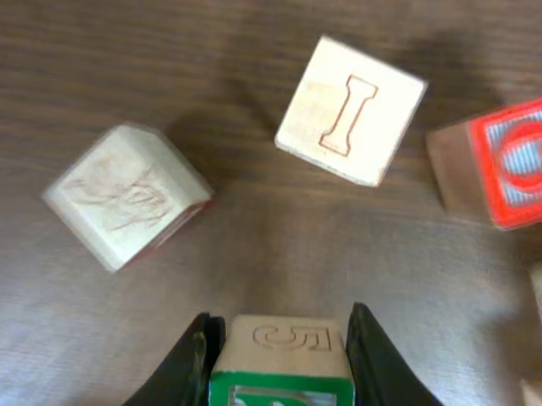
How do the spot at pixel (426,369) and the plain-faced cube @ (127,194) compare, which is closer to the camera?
the plain-faced cube @ (127,194)

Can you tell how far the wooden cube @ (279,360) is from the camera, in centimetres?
7.2 centimetres

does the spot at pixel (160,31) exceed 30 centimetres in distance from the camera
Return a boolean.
false

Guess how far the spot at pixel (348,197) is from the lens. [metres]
0.132 metres

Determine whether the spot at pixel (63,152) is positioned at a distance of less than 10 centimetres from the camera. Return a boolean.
false

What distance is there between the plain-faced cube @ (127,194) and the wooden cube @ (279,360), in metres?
0.063 metres

